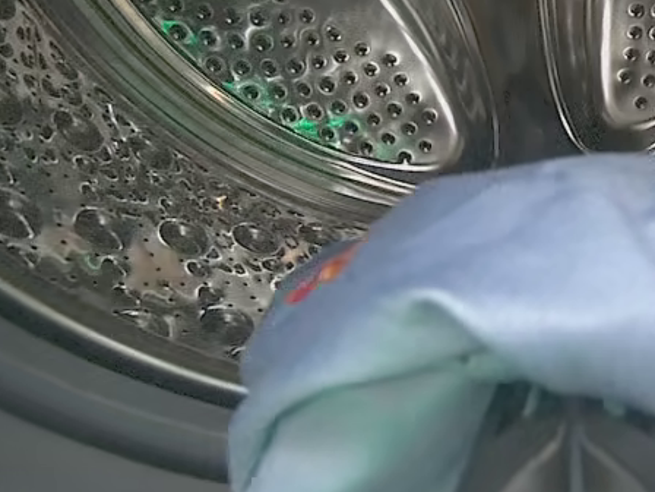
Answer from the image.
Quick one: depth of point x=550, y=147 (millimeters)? 470 mm or so.
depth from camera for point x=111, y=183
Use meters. Looks like 0.429 m.
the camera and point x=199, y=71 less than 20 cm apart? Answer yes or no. No.
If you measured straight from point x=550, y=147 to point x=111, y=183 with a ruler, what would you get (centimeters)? Straight line: 26.0 cm.
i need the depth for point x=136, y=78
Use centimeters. About 49.9 cm from the camera.
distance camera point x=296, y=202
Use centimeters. Around 50.0 cm.
